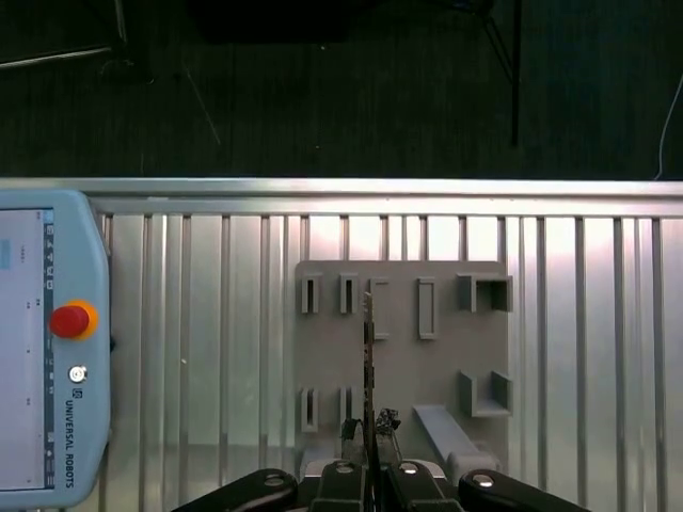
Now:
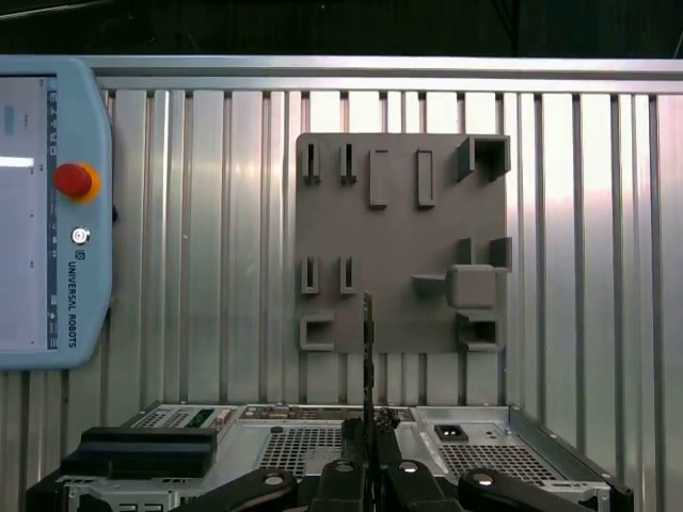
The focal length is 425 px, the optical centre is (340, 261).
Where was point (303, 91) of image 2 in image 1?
[302, 214]
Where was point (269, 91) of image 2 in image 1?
[268, 215]
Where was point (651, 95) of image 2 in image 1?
[654, 218]
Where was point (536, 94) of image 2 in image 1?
[538, 217]
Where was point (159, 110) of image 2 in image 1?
[157, 233]
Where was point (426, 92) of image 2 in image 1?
[427, 215]
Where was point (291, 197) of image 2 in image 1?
[291, 326]
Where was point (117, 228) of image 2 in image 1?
[115, 354]
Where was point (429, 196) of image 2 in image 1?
[430, 330]
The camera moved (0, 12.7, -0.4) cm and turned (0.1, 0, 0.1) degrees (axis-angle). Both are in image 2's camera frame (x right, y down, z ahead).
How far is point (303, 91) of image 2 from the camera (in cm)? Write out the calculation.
Same point in image 1: (302, 214)
Lens distortion: small
With the camera's turn undone = (302, 214) rotated by (-0.1, 0, -0.1) degrees = (302, 215)
Disparity in y = 215 − 91 = 124 px
Pixels from centre = 215 − 261 = -46 px
Depth = (focal length × move down − pixels from centre × move ahead) / disparity = (425 × 12.7 − (-46) × (-0.4)) / 124 = (5397.5 − 18.4) / 124 = 5379.1 / 124 = 43.4 cm
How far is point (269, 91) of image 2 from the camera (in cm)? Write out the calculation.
Same point in image 1: (268, 215)
Lens distortion: small
With the camera's turn undone = (268, 215) rotated by (-0.1, 0, -0.1) degrees = (268, 216)
Disparity in y = 216 − 91 = 125 px
Pixels from centre = 216 − 261 = -45 px
Depth = (focal length × move down − pixels from centre × move ahead) / disparity = (425 × 12.7 − (-45) × (-0.4)) / 125 = (5397.5 − 18) / 125 = 5379.5 / 125 = 43.0 cm
